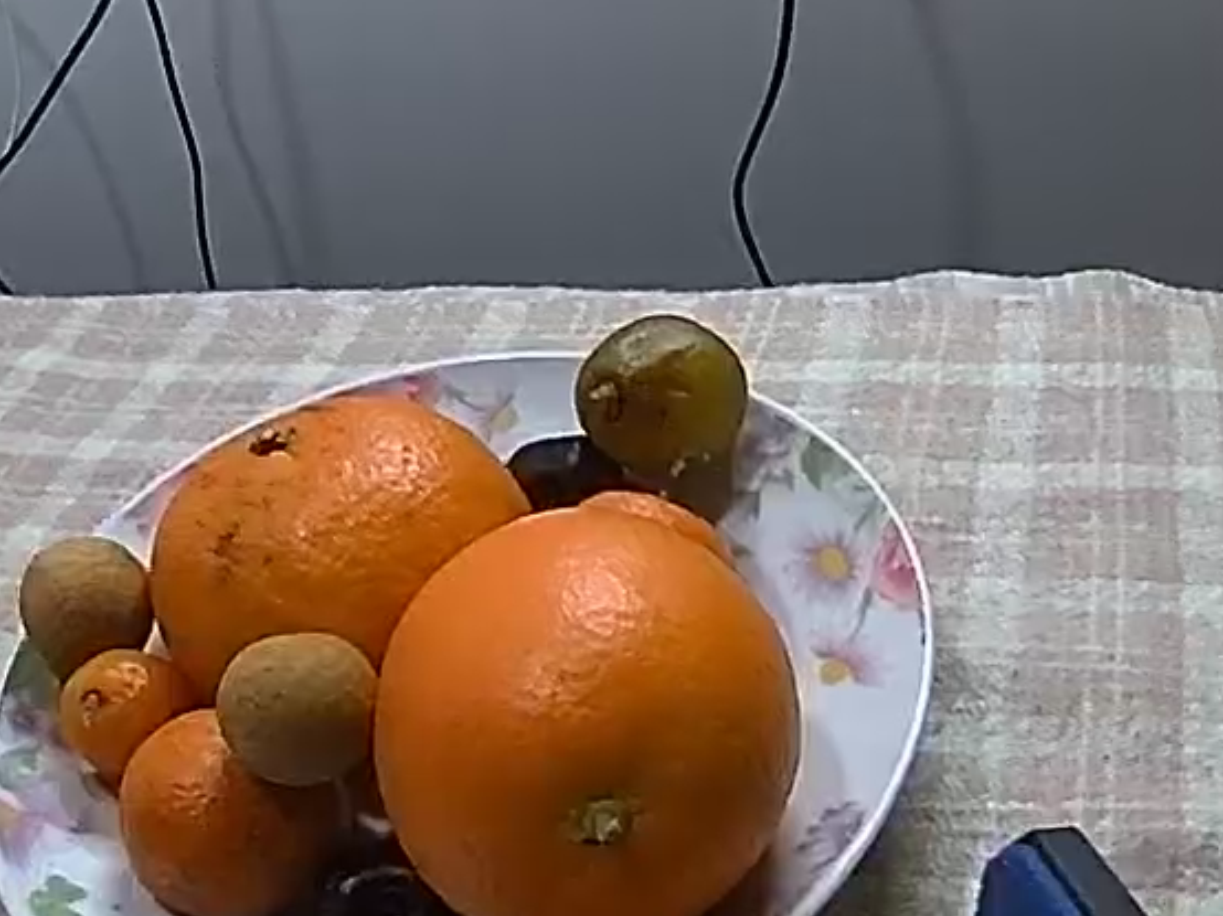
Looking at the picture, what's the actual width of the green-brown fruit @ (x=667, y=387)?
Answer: About 3.5 centimetres.
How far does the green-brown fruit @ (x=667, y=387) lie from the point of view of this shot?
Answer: About 26.3 centimetres.
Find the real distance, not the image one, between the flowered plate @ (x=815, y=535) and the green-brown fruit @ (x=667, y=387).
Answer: About 4.1 centimetres.
